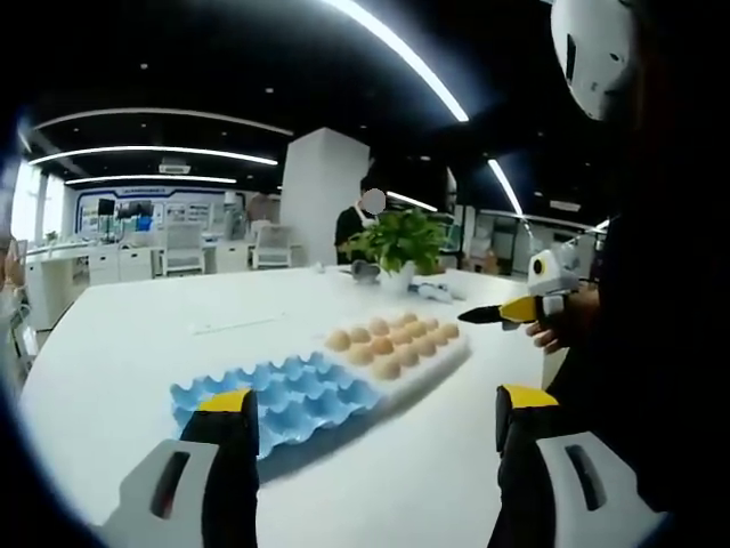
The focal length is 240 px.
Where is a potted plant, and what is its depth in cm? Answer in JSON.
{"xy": [404, 242], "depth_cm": 86.7}
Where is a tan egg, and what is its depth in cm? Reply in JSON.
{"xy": [338, 341], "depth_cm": 38.1}
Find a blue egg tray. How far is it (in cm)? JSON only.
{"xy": [290, 405], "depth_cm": 22.8}
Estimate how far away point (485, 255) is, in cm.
603.5
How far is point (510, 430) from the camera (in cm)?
6.3
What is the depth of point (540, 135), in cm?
248.2
